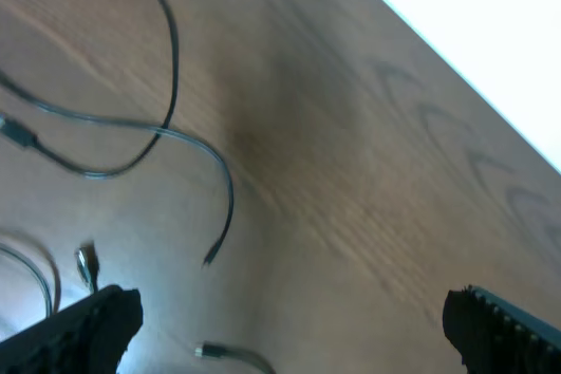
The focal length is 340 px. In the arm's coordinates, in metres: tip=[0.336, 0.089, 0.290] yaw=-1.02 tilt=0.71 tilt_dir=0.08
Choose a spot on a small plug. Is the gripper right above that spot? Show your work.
Small plug: at (4, 125)
Going straight down, the gripper lands at: (193, 257)
Error right in the picture ≈ -0.182 m
Error up in the picture ≈ 0.125 m
Picture right, in the arm's axes = (cos(yaw), sin(yaw)) = (cos(-1.02), sin(-1.02)) = (0.523, -0.852)
Picture up, in the arm's axes = (-sin(yaw), cos(yaw)) = (0.852, 0.523)
Move = error right × picture right + error up × picture up = -0.182 × (0.523, -0.852) + 0.125 × (0.852, 0.523) = (0.011, 0.220) m
New position = tip + move = (0.336, 0.089) + (0.011, 0.220) = (0.347, 0.309) m
Distance to move = √(0.011² + 0.220²) = 0.220 m
Lined up (within 0.02 m)? 0.220 ≥ 0.02, so no
